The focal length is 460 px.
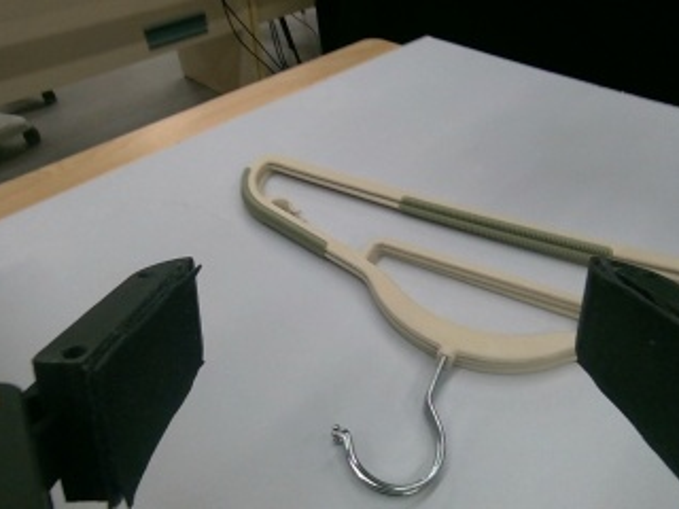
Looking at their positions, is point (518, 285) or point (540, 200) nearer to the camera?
point (518, 285)

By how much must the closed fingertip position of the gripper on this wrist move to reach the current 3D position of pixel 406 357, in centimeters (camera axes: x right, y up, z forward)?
(2.8, -5.2, 15.3)

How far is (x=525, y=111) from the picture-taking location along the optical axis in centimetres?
47.9

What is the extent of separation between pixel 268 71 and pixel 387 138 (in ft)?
4.95

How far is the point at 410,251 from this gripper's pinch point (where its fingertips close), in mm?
212

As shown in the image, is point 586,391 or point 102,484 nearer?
point 102,484

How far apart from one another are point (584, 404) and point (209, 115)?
1.549ft

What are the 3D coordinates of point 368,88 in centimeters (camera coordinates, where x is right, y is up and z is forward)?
(3.3, 19.2, 53.0)

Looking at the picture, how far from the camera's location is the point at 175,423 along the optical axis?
0.794 ft

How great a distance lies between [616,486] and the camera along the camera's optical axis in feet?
0.69

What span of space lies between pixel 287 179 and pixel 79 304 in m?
0.19

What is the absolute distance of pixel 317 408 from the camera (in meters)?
0.25

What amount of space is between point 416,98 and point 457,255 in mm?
248

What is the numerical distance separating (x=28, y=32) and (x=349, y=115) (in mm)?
1158

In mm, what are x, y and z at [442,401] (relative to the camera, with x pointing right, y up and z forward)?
(55, -79, 246)

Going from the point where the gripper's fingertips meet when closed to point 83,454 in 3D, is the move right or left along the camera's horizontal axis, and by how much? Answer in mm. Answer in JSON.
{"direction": "left", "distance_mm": 46}

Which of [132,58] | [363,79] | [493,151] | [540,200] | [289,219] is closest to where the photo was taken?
[289,219]

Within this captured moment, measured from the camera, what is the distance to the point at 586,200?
1.202 feet

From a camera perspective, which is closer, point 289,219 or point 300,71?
point 289,219

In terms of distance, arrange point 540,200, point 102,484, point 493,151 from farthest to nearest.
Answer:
point 493,151
point 540,200
point 102,484

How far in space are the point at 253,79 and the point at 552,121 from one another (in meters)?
1.51

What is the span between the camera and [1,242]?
353mm

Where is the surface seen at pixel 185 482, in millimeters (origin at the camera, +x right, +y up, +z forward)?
(-74, -109, 220)

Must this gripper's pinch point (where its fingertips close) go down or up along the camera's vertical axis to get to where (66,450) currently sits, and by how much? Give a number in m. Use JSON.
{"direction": "down", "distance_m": 0.020}

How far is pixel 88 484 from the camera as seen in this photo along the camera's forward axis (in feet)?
0.21

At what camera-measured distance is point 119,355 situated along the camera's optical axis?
0.220 feet

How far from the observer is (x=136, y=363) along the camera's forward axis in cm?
7.1
